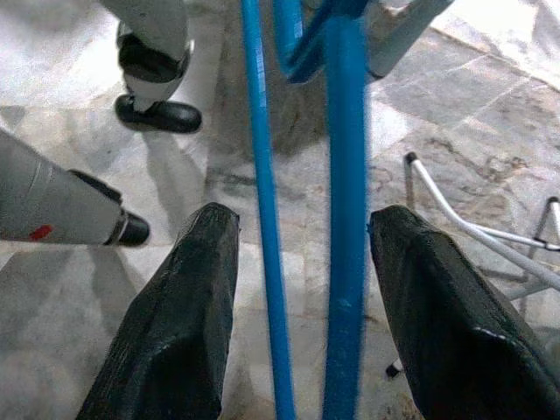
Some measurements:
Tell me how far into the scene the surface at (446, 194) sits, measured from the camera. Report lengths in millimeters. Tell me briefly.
The distance from the camera to the surface at (446, 194) is 918 millimeters.
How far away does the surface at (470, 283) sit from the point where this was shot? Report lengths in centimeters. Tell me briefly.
In this image, the depth of the surface at (470, 283) is roughly 6.3 centimeters.
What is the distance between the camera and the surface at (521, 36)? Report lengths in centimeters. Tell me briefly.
The range from the camera to the surface at (521, 36) is 103.3 centimeters.
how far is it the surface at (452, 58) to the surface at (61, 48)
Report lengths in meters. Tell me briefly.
A string stretched from the surface at (452, 58) to the surface at (61, 48) would measure 0.961 meters.
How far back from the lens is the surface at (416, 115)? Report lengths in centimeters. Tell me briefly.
The surface at (416, 115) has a depth from the camera of 91.4 centimeters.
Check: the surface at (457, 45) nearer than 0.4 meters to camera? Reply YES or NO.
NO
